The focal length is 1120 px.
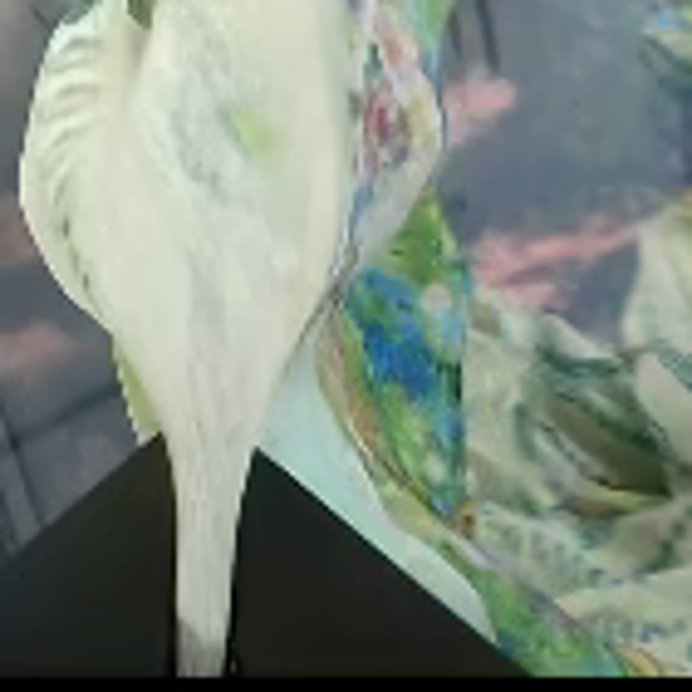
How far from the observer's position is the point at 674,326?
1.799ft

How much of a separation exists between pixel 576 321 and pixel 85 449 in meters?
0.253

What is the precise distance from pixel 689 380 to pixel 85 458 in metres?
0.289

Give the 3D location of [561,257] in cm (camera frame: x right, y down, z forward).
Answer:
(10.9, -4.5, 59.5)

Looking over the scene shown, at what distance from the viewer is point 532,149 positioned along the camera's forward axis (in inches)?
25.88

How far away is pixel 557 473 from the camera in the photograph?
1.646 ft

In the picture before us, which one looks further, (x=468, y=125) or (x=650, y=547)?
(x=468, y=125)

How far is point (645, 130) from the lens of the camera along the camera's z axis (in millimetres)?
646

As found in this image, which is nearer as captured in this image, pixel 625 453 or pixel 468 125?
pixel 625 453

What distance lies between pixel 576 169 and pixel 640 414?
189 mm

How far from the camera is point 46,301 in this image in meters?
0.665

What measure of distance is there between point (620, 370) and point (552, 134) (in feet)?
0.661

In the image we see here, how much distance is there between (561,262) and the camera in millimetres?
593

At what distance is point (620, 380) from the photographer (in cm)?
50.7

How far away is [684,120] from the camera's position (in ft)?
2.112

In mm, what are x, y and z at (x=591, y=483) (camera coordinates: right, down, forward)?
(102, 58, 495)

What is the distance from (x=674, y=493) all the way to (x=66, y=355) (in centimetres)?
32.9

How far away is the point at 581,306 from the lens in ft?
1.864

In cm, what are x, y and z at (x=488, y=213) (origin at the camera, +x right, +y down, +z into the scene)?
(7.7, -7.3, 63.0)

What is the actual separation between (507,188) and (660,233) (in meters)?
0.088

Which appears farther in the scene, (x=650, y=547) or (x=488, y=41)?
(x=488, y=41)
